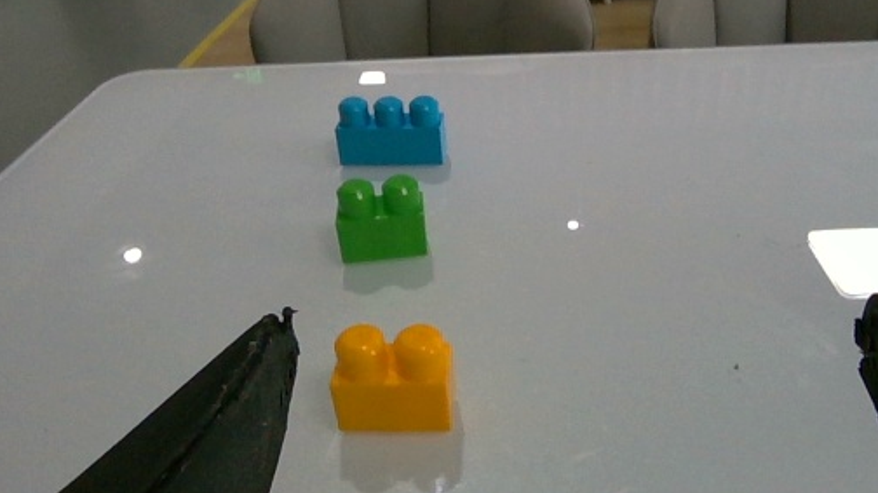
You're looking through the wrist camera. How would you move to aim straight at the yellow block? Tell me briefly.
About 2.5 inches left and 8.7 inches down.
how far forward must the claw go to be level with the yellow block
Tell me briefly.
Close to 7.3 inches.
